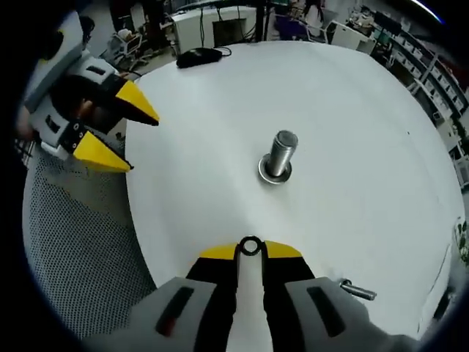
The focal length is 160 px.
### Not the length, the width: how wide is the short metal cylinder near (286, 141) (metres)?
The short metal cylinder near (286, 141): about 0.02 metres.

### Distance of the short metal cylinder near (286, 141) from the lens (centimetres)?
I'd estimate 12 centimetres.

